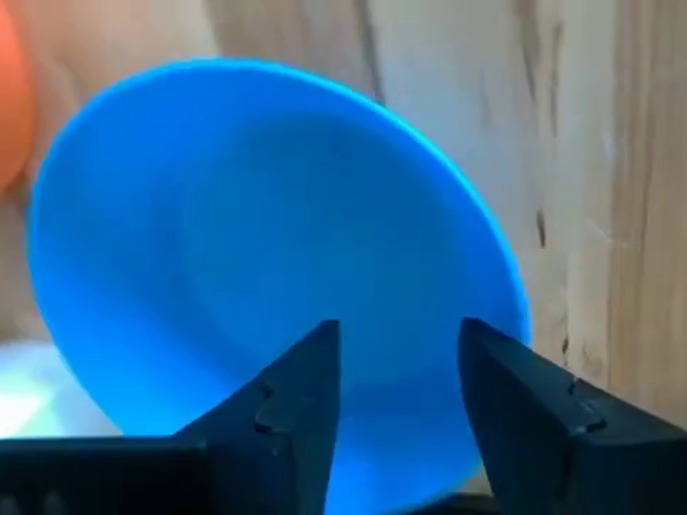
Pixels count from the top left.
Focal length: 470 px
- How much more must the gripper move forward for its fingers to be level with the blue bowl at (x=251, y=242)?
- 38 mm.
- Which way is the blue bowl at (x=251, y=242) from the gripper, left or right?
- Left.
